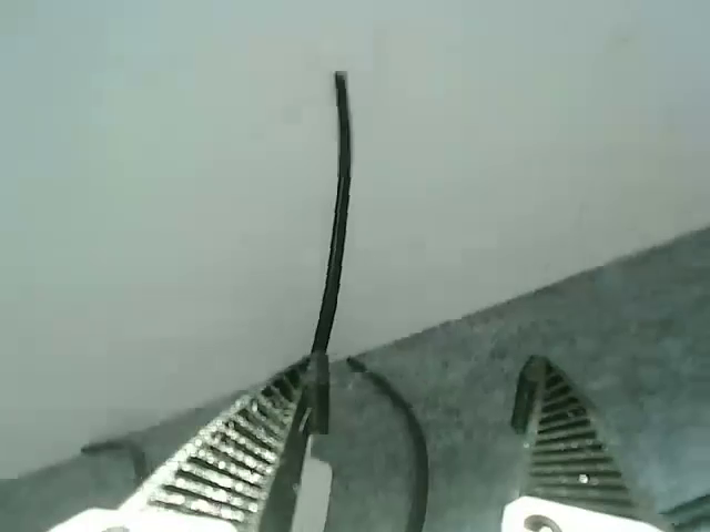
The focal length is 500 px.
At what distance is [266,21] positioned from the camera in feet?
0.57

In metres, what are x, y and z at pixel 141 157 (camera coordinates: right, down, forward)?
(-0.087, -0.042, 0.193)

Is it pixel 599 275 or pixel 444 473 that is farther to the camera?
pixel 599 275

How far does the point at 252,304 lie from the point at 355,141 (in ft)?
0.29

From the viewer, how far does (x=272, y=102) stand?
0.613ft

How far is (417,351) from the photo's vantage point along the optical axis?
0.720ft

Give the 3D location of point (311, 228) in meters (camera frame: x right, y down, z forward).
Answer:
(-0.024, -0.016, 0.213)

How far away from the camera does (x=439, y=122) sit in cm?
19.5

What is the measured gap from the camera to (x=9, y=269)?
0.21 meters

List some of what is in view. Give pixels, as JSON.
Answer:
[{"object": "black cable", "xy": [338, 222]}]

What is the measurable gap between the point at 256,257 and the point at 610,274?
150 mm

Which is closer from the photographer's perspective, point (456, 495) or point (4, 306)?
point (456, 495)

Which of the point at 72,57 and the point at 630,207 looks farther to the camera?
the point at 630,207

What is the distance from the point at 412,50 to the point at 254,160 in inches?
2.85

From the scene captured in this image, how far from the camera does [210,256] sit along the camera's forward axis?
0.21 m

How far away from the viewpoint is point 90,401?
0.25 meters

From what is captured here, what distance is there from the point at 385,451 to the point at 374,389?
3.2cm

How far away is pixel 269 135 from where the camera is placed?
0.631ft
